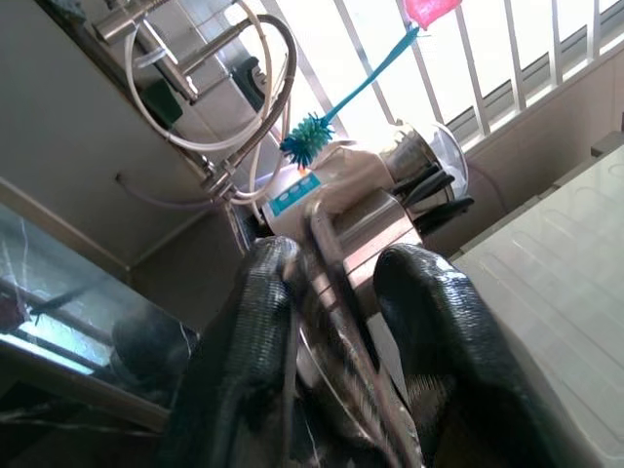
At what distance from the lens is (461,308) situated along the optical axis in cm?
6.6

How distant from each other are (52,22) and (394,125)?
527 millimetres

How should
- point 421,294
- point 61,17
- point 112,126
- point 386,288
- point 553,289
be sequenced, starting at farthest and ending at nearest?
1. point 553,289
2. point 112,126
3. point 61,17
4. point 386,288
5. point 421,294

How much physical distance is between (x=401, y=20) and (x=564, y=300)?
55.6 centimetres

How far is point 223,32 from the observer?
0.562 metres

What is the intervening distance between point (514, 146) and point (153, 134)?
792 mm

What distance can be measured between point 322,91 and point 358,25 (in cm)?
12.3

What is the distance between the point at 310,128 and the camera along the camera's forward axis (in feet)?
1.933

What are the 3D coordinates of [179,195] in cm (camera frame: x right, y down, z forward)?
(-22.2, -6.3, 64.9)

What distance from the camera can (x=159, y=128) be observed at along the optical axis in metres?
0.566

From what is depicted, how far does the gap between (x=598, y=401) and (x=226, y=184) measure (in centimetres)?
60.6

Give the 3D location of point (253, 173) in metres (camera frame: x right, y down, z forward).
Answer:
(-0.103, -0.102, 0.666)

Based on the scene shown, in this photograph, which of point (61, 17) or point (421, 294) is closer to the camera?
point (421, 294)

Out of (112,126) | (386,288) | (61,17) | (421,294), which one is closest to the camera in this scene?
(421,294)

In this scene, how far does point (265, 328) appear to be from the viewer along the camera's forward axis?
64 millimetres

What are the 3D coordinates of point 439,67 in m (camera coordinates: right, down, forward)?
(0.256, -0.342, 0.812)

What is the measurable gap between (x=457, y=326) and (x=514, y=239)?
2.641 feet

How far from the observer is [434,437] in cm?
6.6

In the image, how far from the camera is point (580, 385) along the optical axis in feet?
1.893

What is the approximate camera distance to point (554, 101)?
0.899m

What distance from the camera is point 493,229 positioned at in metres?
0.884

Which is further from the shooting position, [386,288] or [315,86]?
[315,86]

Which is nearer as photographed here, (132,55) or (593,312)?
(132,55)
